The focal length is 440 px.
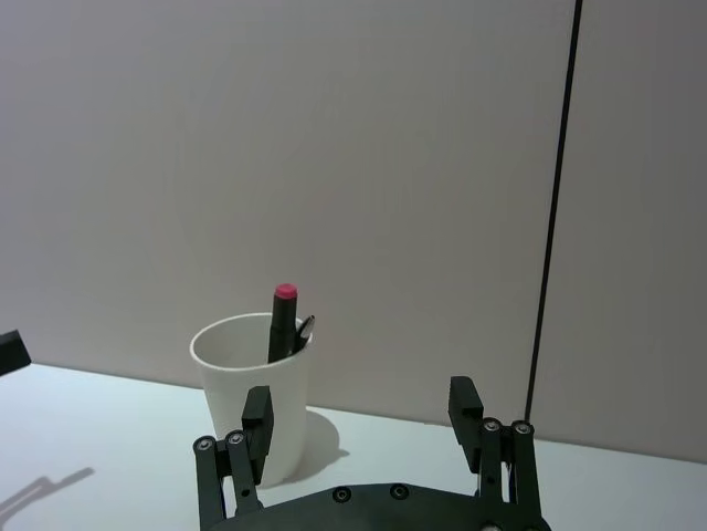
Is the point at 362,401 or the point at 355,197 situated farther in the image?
the point at 362,401

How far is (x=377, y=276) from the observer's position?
0.372 m

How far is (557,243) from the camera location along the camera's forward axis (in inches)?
12.86

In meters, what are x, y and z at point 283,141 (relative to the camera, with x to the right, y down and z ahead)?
(-0.055, -0.103, 0.357)

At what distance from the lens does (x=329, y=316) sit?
0.396 meters

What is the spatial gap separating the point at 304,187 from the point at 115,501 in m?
0.287

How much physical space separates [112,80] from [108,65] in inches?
0.46

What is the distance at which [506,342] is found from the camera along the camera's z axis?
1.181 ft

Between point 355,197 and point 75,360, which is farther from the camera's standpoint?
point 75,360

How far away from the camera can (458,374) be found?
0.380m

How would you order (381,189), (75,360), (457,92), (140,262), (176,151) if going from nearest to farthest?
1. (457,92)
2. (381,189)
3. (176,151)
4. (140,262)
5. (75,360)

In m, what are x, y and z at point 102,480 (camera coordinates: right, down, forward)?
(-0.201, 0.174, 0.348)

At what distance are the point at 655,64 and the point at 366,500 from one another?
0.319m

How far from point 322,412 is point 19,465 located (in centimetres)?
26.1

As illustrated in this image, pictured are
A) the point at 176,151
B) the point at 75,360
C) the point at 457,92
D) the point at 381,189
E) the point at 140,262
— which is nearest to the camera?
the point at 457,92

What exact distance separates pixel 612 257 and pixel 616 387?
11.0 cm

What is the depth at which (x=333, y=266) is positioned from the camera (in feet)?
1.247

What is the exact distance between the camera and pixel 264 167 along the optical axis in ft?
1.209

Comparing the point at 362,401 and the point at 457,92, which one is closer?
the point at 457,92

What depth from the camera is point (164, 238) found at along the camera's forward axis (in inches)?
16.39

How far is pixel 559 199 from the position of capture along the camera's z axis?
1.040ft

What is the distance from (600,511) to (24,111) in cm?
59.0

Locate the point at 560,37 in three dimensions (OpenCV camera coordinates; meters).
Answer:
(0.139, -0.152, 0.286)
